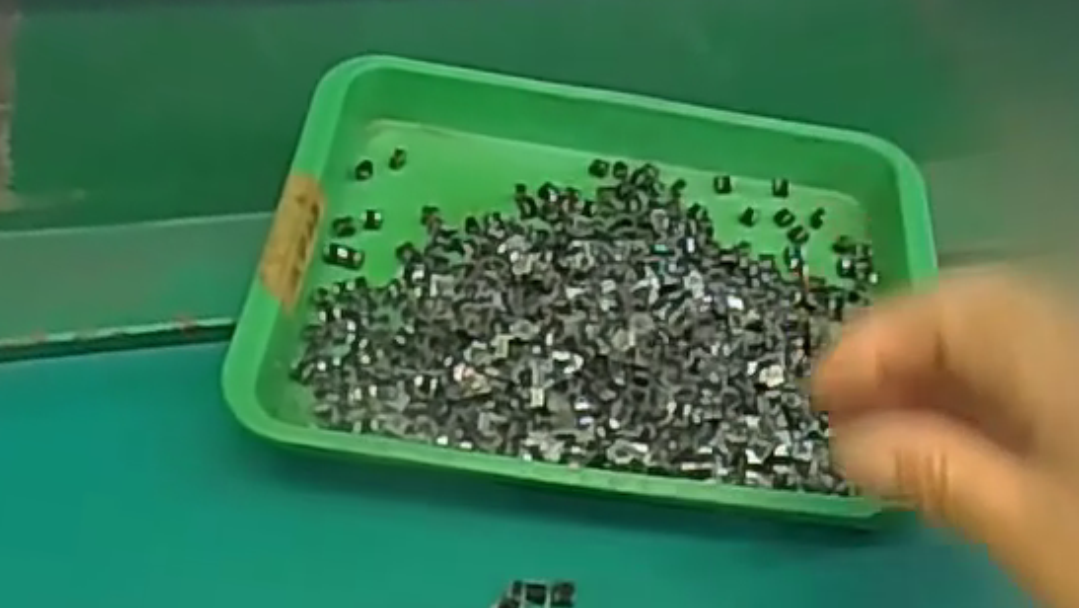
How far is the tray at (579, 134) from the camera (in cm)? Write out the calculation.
Edge pixels: (287, 175), (927, 276)
Actual span ≈ 21.4 cm
Span in the image = √((927 - 287)² + (276 - 175)²) = 648 px
Focal length ≈ 1250 px
Depth = focal length × actual span / span in the image = 1250 × 21.4 / 648 = 41.3 cm
